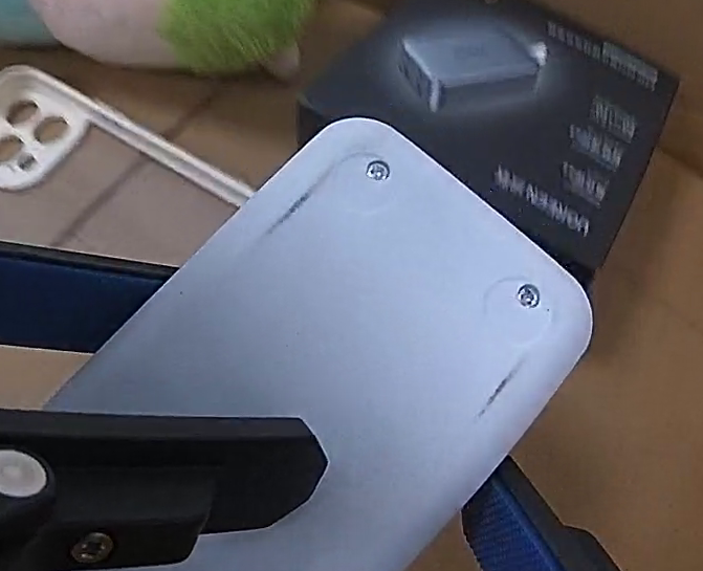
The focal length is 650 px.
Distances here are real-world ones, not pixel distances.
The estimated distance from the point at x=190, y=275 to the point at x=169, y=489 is 4.7 cm.
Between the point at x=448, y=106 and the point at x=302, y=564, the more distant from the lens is the point at x=448, y=106.
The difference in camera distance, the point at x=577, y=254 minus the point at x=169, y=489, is 9.3 cm.
